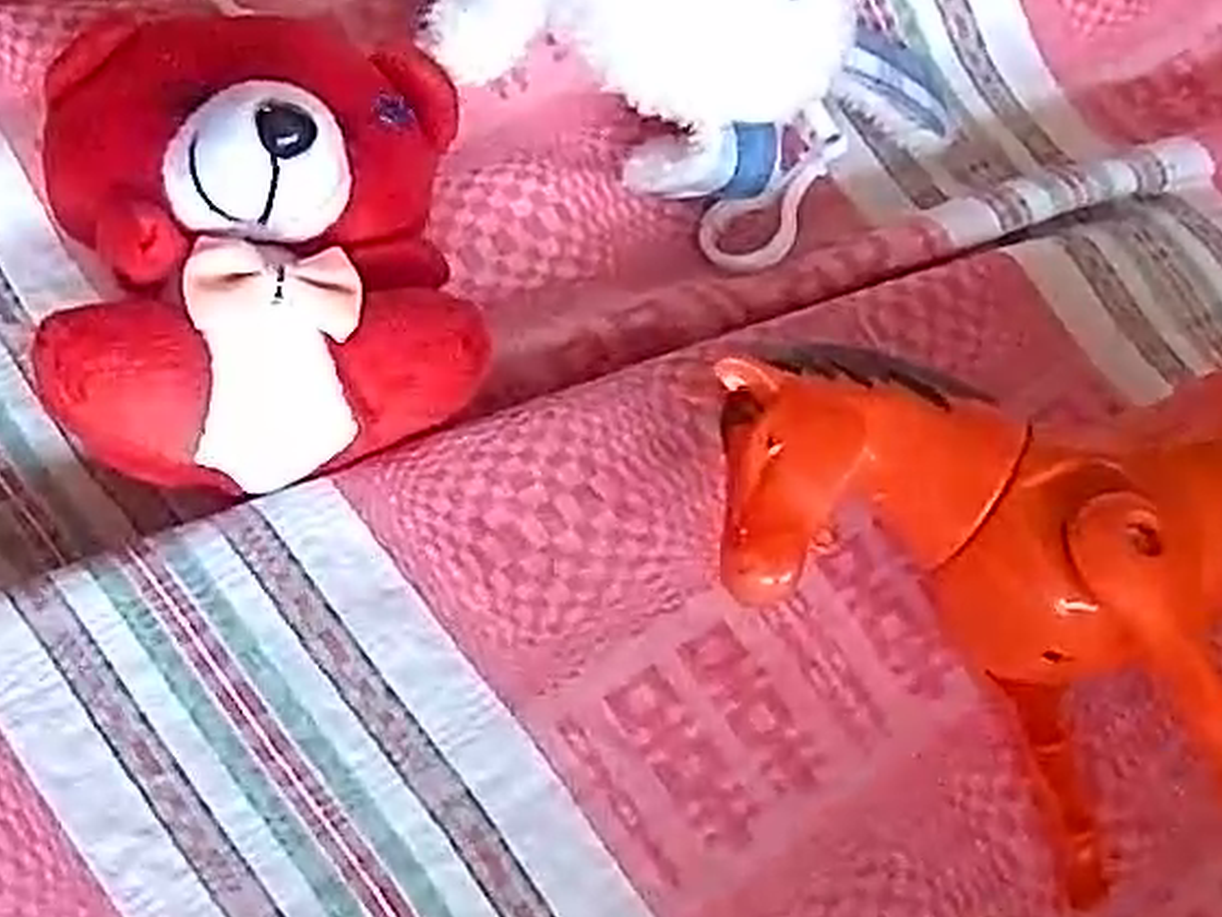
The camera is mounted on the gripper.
### How wide do my fingers need to spread to hold the bear? (Unit: cm) Format: JSON
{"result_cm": 7.5}

### Camera distance of the bear? (Unit: cm) Format: JSON
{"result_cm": 29.8}

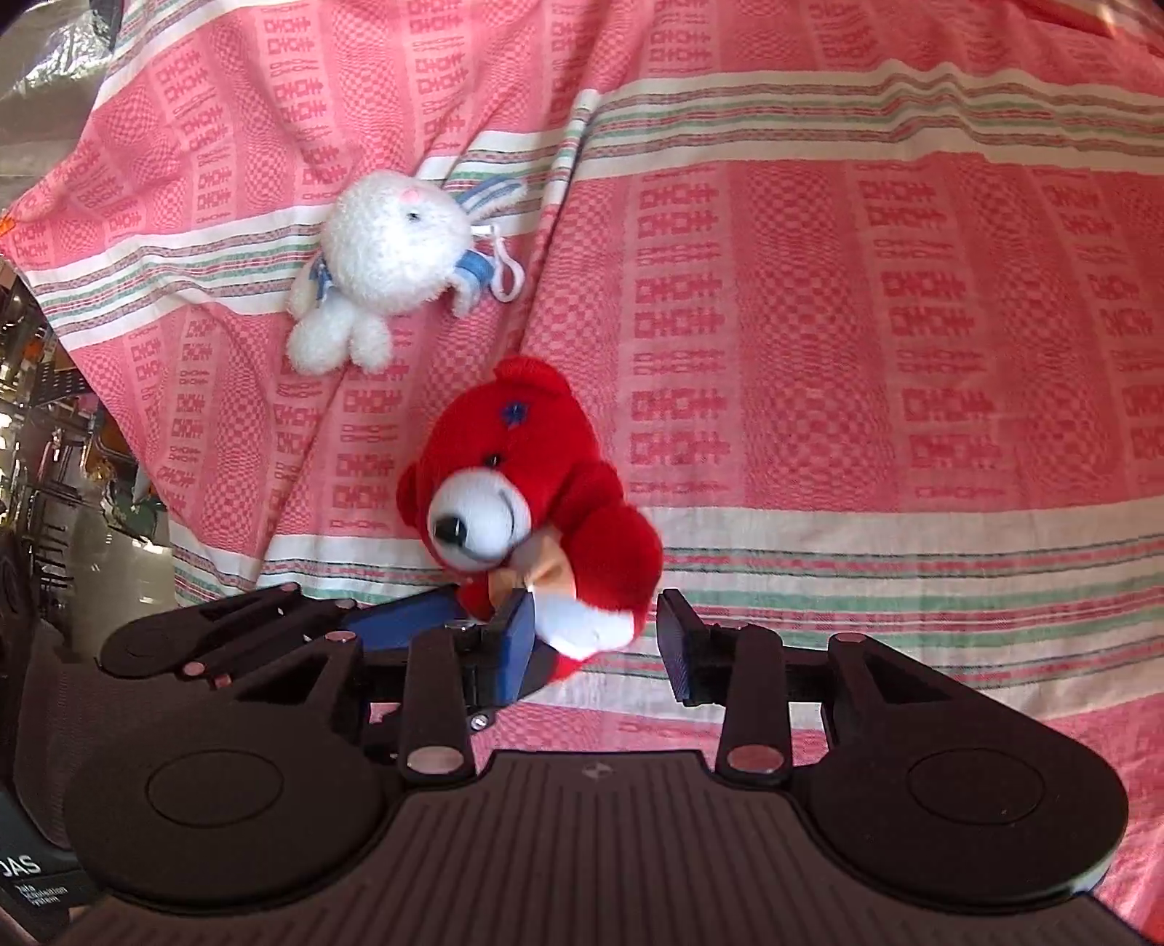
### Camera distance of the bear? (Unit: cm) Format: JSON
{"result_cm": 15.9}

